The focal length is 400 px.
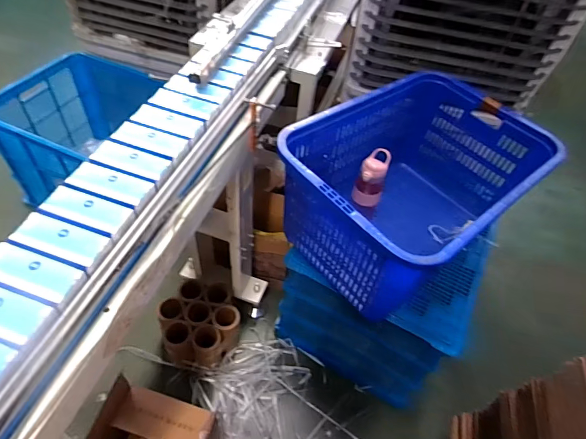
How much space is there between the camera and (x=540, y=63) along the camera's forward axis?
1.31 m

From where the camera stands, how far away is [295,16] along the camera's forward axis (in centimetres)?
124.3

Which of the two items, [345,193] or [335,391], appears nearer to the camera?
[345,193]

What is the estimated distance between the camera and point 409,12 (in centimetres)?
133.0

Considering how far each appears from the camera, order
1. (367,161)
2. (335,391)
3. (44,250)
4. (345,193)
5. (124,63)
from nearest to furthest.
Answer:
(44,250) → (367,161) → (345,193) → (335,391) → (124,63)

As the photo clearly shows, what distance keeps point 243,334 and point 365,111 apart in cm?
98.4

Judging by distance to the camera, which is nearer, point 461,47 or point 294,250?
point 294,250

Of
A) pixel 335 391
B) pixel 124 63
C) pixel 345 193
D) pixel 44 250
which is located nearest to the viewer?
pixel 44 250

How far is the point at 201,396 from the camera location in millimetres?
1405

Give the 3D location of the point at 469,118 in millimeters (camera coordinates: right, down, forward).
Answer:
(584, -332, 1309)

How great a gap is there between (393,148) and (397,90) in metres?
0.33

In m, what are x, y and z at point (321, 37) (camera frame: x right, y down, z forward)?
(0.093, -0.588, 1.282)

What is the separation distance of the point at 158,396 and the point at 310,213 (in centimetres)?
71.0

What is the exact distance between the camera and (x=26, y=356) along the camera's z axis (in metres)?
0.52

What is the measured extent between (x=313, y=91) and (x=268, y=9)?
0.911ft

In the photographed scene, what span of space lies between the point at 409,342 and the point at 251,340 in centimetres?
65.2

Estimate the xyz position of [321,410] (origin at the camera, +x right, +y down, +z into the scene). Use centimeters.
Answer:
(10.5, 70.0, 145.1)

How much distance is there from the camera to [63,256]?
1.964ft

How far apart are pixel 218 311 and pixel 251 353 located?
0.848 feet

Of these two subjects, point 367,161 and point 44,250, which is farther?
point 367,161

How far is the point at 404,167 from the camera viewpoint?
60.21 inches

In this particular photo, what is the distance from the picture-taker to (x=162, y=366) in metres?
1.46

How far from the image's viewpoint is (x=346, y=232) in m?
0.97
